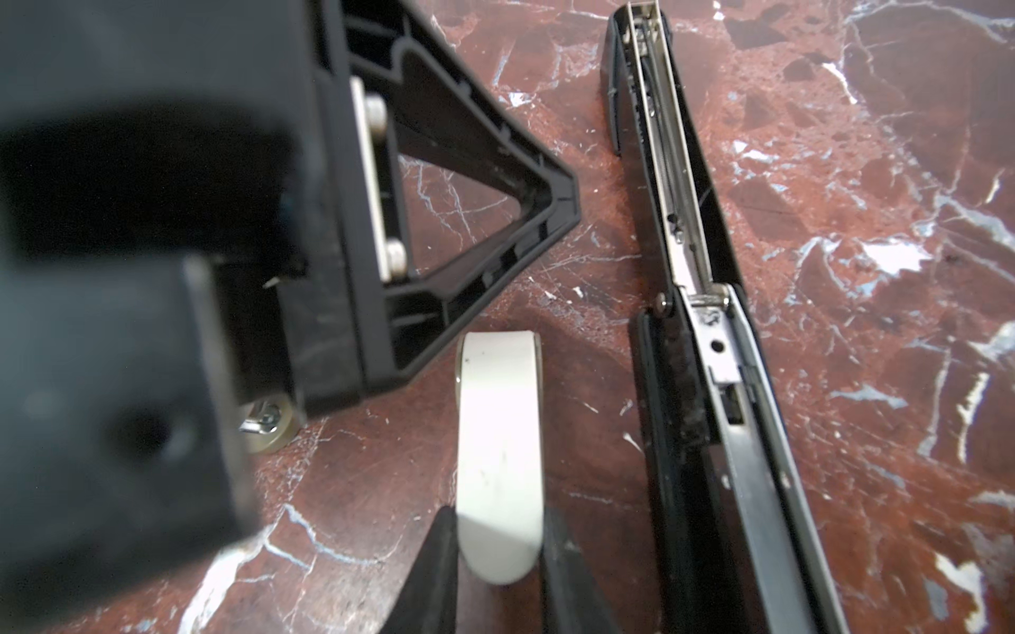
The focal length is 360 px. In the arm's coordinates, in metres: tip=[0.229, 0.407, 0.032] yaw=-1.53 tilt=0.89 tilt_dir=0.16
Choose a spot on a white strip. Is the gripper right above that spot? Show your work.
White strip: pixel (500, 439)
Spot straight below the gripper: (490, 523)
Offset right in the image ≈ 0.005 m
Offset up in the image ≈ 0.018 m
Image right, in the arm's axes = (cos(yaw), sin(yaw)) = (cos(-1.53), sin(-1.53)) = (0.041, -0.999)
Image up, in the arm's axes = (-sin(yaw), cos(yaw)) = (0.999, 0.041)
Move = offset right × image right + offset up × image up = 0.005 × (0.041, -0.999) + 0.018 × (0.999, 0.041) = (0.018, -0.004) m
Goal = tip + move = (0.229, 0.407) + (0.018, -0.004) = (0.247, 0.403) m
Length of the move = √(0.018² + (-0.004)²) = 0.018 m
Lined up (within 0.02 m)? 0.018 < 0.02, so yes
